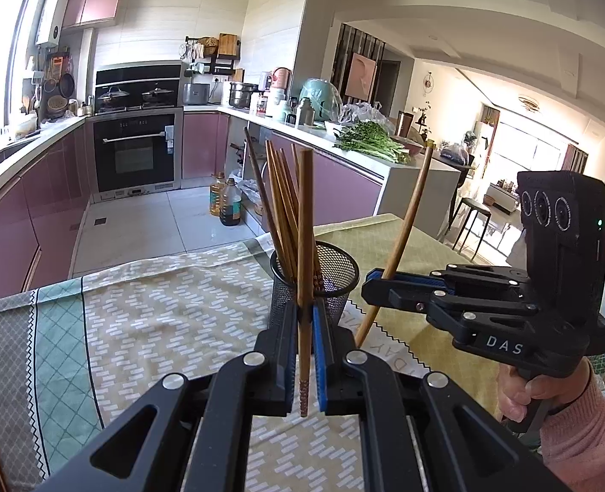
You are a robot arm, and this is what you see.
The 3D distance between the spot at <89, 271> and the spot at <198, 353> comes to 1.48 m.
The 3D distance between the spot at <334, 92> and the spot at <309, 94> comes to 0.17 m.
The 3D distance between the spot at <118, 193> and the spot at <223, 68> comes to 1.65 m.
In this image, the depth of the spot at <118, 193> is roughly 1.90 m.
